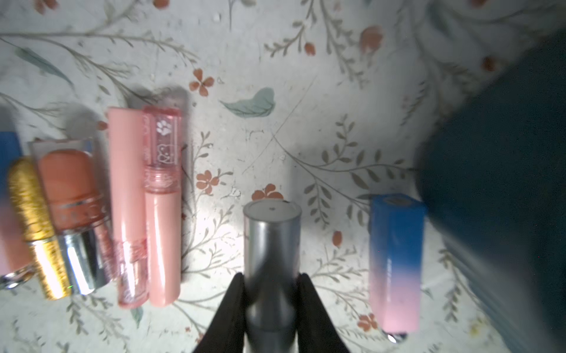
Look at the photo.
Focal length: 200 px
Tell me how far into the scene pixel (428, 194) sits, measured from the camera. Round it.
10 cm.
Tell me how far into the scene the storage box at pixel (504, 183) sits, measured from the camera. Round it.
6 cm.
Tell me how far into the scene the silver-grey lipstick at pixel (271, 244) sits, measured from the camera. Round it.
8 cm.
